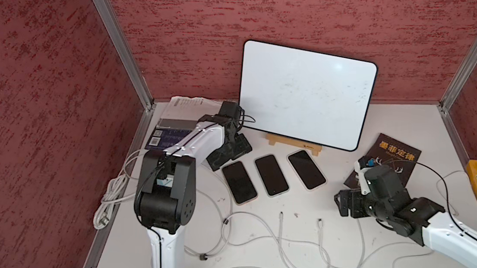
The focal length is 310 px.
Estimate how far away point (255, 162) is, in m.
1.04
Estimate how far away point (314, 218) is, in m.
0.93
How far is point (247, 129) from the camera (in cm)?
108.4
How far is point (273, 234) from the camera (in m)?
0.89
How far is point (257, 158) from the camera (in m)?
1.06
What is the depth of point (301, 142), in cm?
104.1
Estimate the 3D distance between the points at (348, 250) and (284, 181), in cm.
27.9
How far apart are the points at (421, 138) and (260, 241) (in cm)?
67.3
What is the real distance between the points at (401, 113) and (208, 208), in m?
0.80
